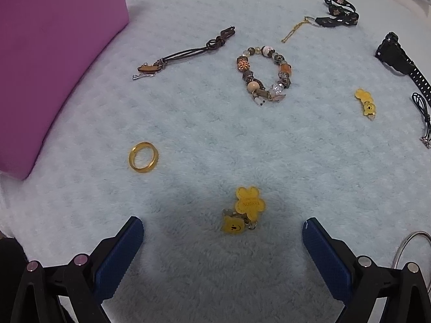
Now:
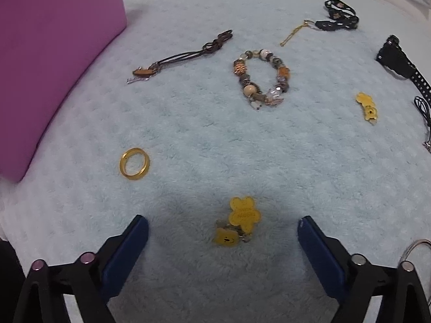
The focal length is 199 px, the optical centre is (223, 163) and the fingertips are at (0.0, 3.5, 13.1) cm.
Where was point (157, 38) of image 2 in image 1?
[160, 35]
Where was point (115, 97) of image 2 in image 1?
[121, 93]
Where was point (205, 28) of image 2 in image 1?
[208, 25]
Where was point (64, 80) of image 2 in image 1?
[69, 77]
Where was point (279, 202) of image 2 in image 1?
[282, 193]
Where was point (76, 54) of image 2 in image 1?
[81, 52]
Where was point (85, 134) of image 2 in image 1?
[93, 131]
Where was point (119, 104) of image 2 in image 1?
[125, 101]
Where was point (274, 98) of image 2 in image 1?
[276, 94]
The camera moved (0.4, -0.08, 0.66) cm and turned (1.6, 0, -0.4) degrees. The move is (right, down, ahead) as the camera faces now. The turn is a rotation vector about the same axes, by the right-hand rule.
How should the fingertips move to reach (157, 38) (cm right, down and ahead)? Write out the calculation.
In image 1: (160, 35)
Lens distortion: too large to triangulate
Depth by eye ≈ 20.5 cm
Right of the camera ≈ -8.3 cm
Down from the camera ≈ -15.7 cm
Offset = (right, down, depth) - fingertips = (-8.3, -15.7, 20.5) - (0.0, 3.5, 13.1) = (-8.3, -19.2, 7.4) cm
Between the fingers? no
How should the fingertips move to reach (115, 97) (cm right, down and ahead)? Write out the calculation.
In image 1: (121, 93)
Lens distortion: too large to triangulate
Depth by eye ≈ 15.8 cm
Right of the camera ≈ -10.0 cm
Down from the camera ≈ -6.2 cm
Offset = (right, down, depth) - fingertips = (-10.0, -6.2, 15.8) - (0.0, 3.5, 13.1) = (-10.0, -9.7, 2.7) cm
Between the fingers? no
